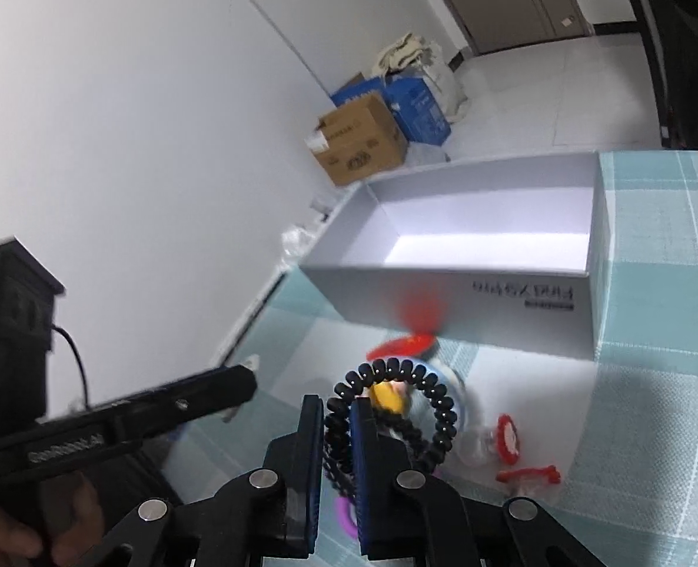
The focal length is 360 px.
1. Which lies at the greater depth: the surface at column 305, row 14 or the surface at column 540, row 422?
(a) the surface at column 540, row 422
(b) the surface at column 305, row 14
b
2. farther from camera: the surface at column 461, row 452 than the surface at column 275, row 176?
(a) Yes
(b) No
b
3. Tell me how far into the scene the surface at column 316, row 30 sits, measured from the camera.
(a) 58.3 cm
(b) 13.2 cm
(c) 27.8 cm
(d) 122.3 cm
d
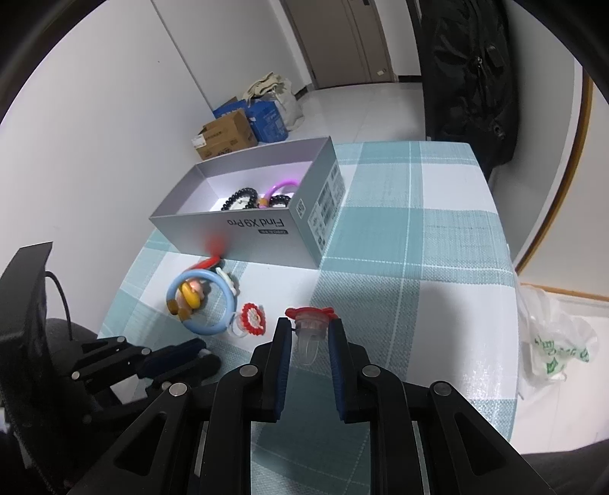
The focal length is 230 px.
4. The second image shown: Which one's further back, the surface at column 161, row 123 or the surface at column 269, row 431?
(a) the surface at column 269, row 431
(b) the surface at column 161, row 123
b
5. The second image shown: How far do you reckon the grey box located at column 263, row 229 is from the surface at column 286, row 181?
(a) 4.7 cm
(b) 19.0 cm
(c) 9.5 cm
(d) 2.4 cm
c
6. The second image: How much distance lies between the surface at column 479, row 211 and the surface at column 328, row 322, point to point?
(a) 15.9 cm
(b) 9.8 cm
a
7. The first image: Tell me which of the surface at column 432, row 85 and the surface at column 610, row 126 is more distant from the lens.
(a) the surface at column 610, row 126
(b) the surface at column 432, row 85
b
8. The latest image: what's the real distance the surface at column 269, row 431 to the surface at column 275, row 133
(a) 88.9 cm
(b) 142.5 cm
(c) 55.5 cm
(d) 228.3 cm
b
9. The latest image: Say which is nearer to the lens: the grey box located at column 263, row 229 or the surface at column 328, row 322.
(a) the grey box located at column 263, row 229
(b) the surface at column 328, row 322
b
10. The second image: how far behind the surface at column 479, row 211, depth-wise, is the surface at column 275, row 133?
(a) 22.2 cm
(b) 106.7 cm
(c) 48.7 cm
b
